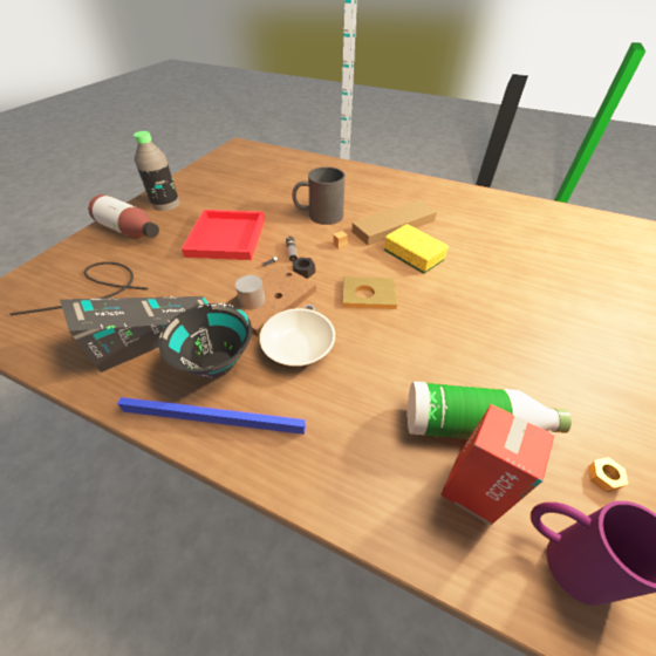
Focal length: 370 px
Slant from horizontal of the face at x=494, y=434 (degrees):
0
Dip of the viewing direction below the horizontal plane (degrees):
47
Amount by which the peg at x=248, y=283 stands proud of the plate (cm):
4
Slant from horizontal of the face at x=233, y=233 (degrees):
0
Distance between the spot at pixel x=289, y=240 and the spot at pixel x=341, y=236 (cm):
11
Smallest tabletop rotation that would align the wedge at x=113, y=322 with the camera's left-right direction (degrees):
35
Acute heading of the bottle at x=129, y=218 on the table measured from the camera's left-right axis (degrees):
32
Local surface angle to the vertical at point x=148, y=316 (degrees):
64
